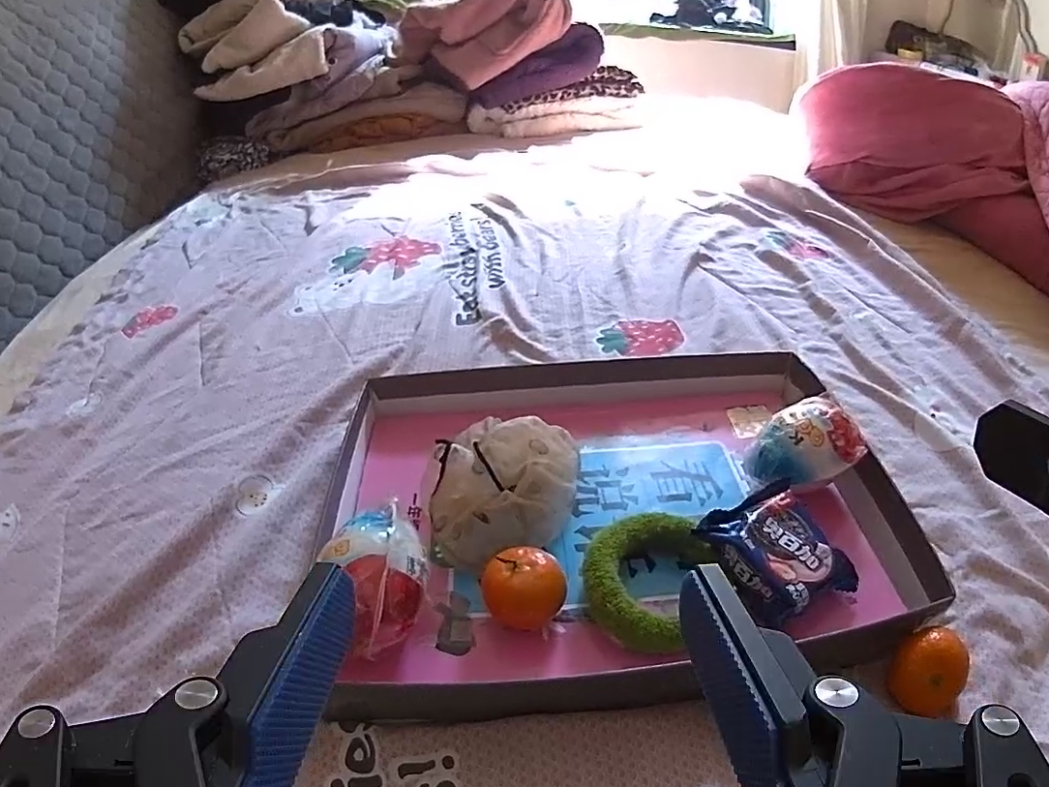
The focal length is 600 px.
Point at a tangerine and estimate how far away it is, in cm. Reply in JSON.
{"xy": [524, 581], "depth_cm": 25.4}
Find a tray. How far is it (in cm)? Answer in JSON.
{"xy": [664, 428], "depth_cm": 37.9}
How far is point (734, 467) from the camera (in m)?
0.346
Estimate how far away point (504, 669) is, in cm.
24.9
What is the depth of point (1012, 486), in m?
0.099
